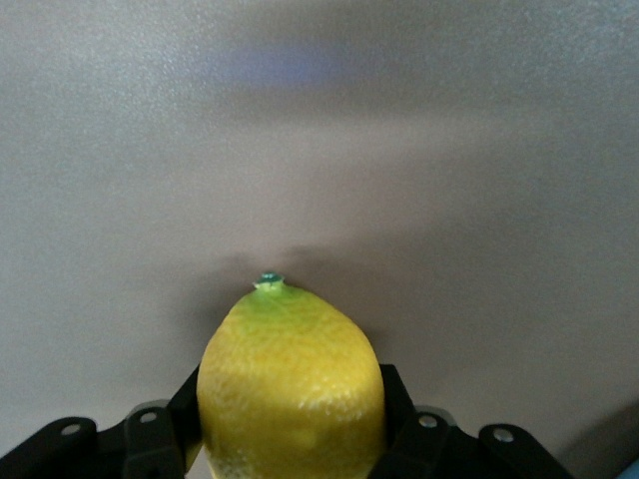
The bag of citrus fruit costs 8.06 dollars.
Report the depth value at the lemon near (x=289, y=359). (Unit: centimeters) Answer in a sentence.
The image puts the lemon near (x=289, y=359) at a depth of 10.9 centimeters.

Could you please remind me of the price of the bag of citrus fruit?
The bag of citrus fruit costs 8.06 dollars.

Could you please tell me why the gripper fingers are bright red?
They're actually black, not red.

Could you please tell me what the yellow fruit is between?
The black gripper's two fingers.

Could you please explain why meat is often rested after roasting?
Resting helps the meat keep more of its juices when it is sliced.

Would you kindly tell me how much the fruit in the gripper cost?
I'm sorry, but I can't tell its cost from the photo.

